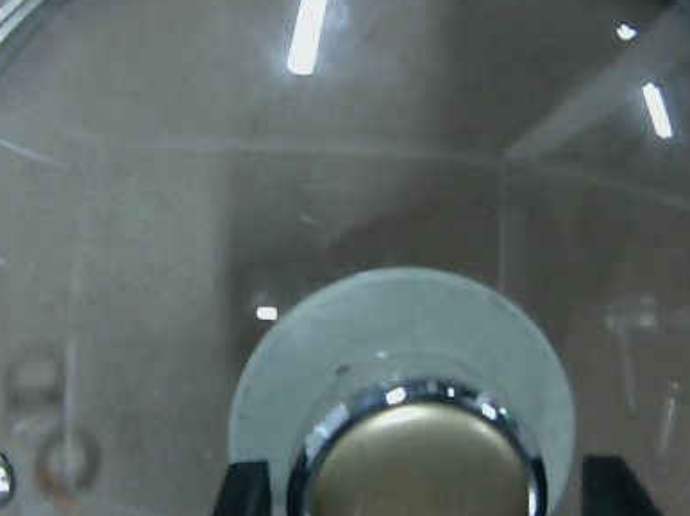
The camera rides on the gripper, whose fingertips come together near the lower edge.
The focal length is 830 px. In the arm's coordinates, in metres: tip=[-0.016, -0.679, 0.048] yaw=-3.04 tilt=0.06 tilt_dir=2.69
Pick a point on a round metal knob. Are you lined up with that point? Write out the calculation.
Round metal knob: pixel (413, 482)
Spot straight below the gripper: (422, 504)
Offset right in the picture ≈ -0.003 m
Offset up in the picture ≈ 0.012 m
Picture right, in the arm's axes = (cos(yaw), sin(yaw)) = (cos(-3.04), sin(-3.04)) = (-0.995, -0.101)
Picture up, in the arm's axes = (-sin(yaw), cos(yaw)) = (0.101, -0.995)
Move = offset right · picture right + offset up · picture up = -0.003 · (-0.995, -0.101) + 0.012 · (0.101, -0.995) = (0.004, -0.012) m
Goal = tip + move = (-0.016, -0.679) + (0.004, -0.012) = (-0.012, -0.691) m
Distance to move = √(0.004² + (-0.012)²) = 0.013 m
Lined up (within 0.02 m)? 0.013 < 0.02, so yes
